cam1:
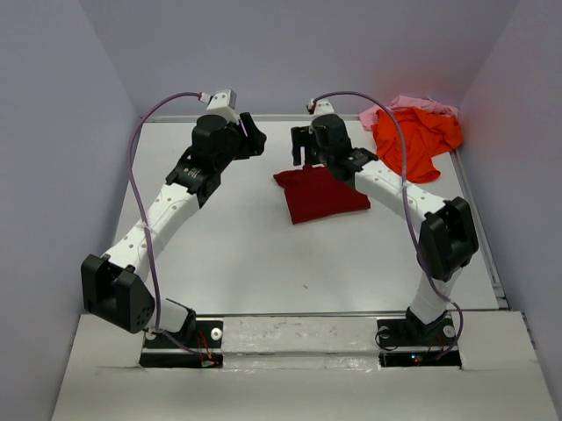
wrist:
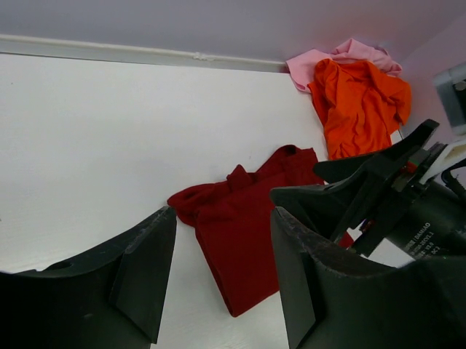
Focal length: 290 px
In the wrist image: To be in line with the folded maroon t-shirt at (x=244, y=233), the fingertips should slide 2.0 cm to the right.
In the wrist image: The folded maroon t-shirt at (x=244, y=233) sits 43.2 cm from the camera.
